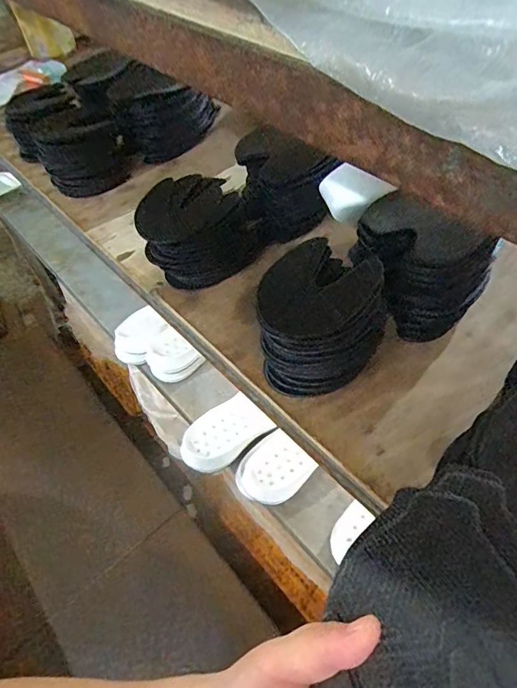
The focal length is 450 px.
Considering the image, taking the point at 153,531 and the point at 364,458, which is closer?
the point at 364,458

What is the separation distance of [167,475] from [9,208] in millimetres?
1117

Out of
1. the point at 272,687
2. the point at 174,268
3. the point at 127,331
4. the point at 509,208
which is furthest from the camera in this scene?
the point at 127,331

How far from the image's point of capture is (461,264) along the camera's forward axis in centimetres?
40.3

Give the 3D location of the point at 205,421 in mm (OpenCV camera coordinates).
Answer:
(-92, 135, 778)

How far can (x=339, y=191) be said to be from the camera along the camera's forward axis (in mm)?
480

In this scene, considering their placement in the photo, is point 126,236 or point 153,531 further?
point 153,531

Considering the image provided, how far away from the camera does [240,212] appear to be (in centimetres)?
48.2

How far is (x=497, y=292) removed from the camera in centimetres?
49.2

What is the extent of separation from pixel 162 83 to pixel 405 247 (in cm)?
44.6

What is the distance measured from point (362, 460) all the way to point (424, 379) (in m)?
0.10

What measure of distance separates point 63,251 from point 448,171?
1247mm

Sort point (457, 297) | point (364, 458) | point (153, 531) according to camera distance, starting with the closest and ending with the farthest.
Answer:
1. point (364, 458)
2. point (457, 297)
3. point (153, 531)

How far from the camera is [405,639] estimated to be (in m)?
0.20

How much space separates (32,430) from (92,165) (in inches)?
53.00

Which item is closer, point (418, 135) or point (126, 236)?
point (418, 135)

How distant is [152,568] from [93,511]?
0.29m

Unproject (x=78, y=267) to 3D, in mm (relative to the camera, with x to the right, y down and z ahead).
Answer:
(-463, -198, 1153)

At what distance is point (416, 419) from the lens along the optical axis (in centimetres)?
40.4

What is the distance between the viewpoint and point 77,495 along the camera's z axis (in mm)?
1475

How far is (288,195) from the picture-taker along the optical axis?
498 millimetres

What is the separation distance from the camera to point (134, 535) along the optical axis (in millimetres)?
1329

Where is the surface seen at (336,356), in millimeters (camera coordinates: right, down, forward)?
(70, 11, 401)
